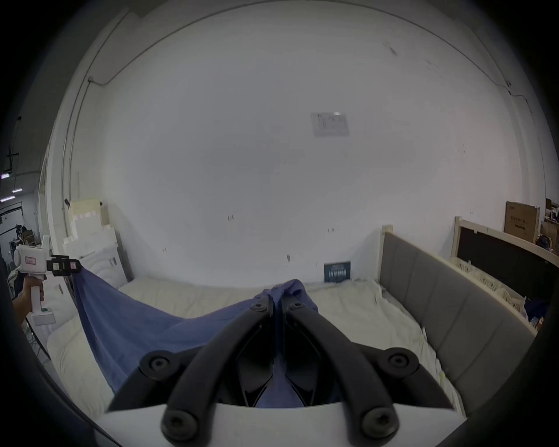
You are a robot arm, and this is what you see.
3D distance between pixel (239, 143) and pixel (158, 275) ... 50.7 in
camera range to pixel (154, 285) ... 40.6 in
camera range to pixel (158, 275) ... 46.1 in
depth reading for pixel (296, 134) ... 34.7 in
lens-to-pixel (157, 251) distance ... 44.4 in
pixel (247, 94) z-depth ... 33.2 in
distance between pixel (157, 251) and pixel (247, 94) ... 54.2 in
pixel (306, 219) ↔ pixel (154, 285) distance ... 50.7 in
